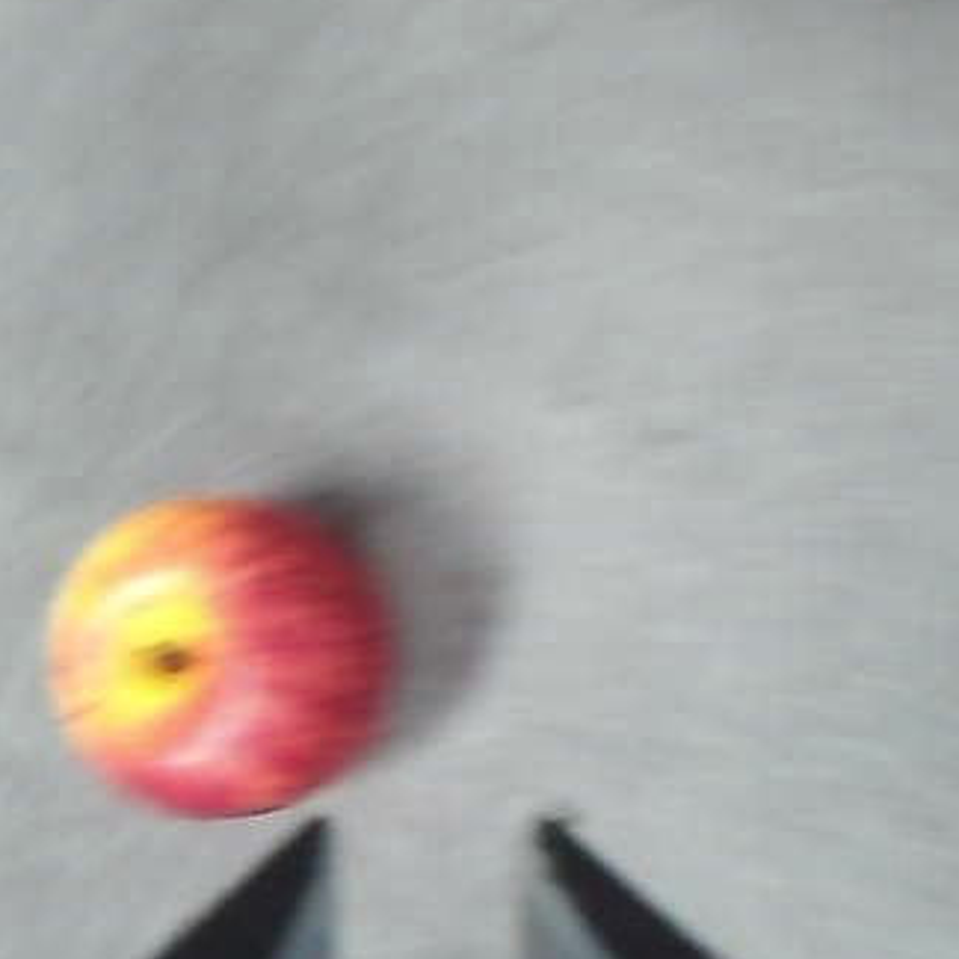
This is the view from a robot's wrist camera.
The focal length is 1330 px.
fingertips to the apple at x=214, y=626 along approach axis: 145 millimetres.
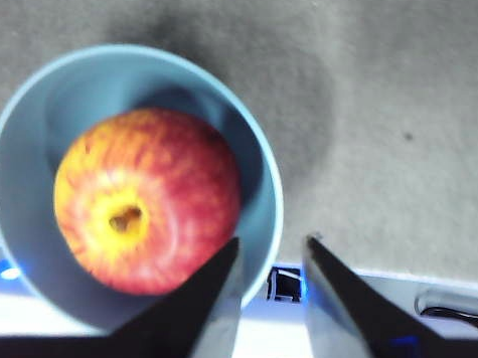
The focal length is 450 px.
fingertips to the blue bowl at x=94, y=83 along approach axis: 82 millimetres.
